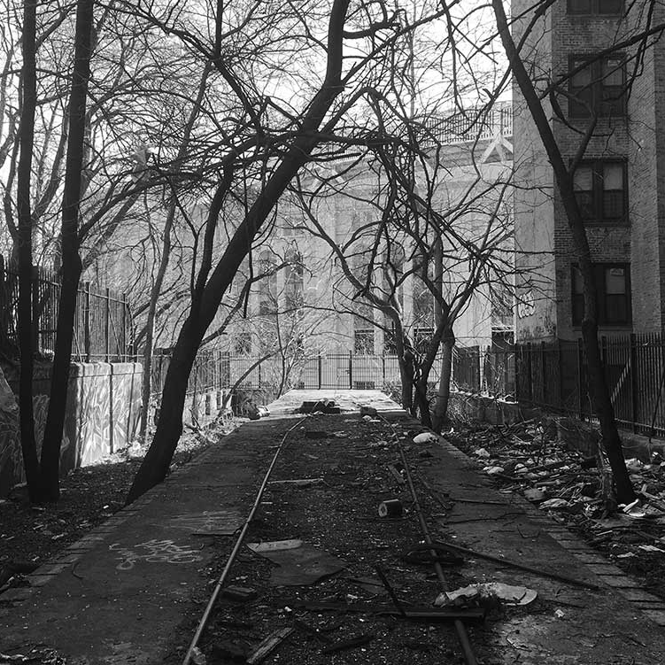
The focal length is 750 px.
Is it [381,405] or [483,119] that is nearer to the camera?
[483,119]

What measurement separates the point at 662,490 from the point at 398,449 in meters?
5.26

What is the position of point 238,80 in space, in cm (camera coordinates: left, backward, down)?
(122, -976, -328)

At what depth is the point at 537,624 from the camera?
5165mm

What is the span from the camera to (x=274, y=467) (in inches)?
510

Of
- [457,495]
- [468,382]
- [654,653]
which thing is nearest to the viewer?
[654,653]

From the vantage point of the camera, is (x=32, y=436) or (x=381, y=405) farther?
(x=381, y=405)

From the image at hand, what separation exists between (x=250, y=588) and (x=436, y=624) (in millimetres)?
1696

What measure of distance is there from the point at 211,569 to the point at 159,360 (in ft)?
58.9

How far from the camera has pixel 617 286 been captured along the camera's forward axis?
79.8 ft

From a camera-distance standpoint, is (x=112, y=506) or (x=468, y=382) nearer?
(x=112, y=506)

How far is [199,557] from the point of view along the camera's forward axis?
704 cm

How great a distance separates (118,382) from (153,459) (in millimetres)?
7724

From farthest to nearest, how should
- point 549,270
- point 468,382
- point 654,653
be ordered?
point 468,382
point 549,270
point 654,653

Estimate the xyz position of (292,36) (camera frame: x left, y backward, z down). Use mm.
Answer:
(544, -10252, -4034)

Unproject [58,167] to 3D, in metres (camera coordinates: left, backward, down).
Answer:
(6.79, -18.59, -4.09)

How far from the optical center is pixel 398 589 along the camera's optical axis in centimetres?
603

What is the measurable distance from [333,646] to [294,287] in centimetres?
4436

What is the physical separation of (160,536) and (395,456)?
6.56 m

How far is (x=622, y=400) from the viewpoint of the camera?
16.5 meters

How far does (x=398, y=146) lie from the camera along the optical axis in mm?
9035

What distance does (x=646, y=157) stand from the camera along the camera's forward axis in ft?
75.0

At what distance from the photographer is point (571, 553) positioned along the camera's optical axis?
7.02 metres
